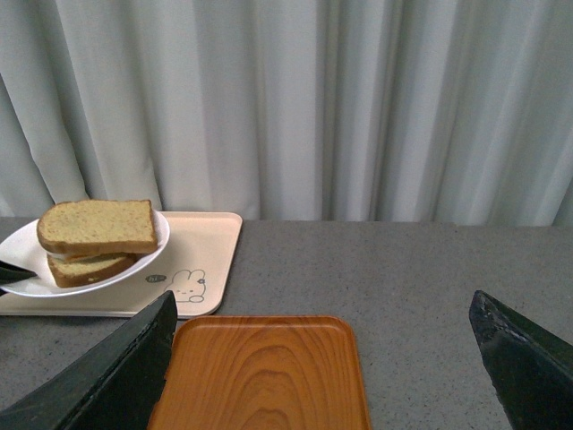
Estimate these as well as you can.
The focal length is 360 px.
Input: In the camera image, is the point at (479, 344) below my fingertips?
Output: Yes.
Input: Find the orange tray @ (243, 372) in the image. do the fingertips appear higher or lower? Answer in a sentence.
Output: In the image, the fingertips appear higher than the orange tray @ (243, 372).
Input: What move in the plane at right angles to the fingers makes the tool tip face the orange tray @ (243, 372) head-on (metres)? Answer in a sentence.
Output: Shift 0.057 metres to the left and 0.279 metres down.
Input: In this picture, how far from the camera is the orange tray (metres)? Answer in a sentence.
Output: The orange tray sits about 0.399 metres away.
